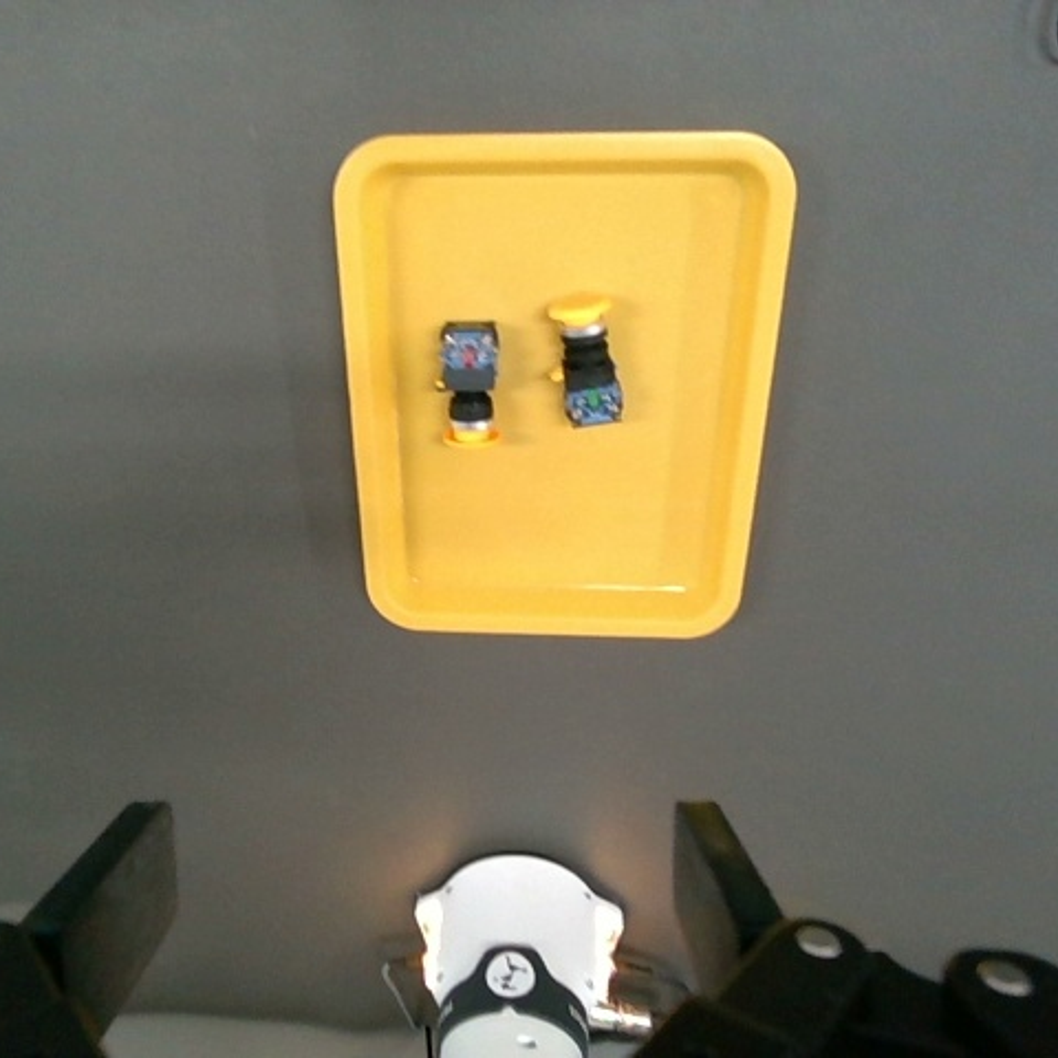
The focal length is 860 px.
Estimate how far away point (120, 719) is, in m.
0.733
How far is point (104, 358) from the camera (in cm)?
58.9
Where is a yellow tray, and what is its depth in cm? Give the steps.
Pixel: (598, 530)
Edges: (565, 135), (565, 633)
Apparent span = 633 - 135 = 498 px
Real span ≈ 33.4 cm
Distance from the camera = focal length * real span / apparent span = 860 * 33.4 / 498 = 57.7 cm
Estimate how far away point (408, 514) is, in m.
0.622
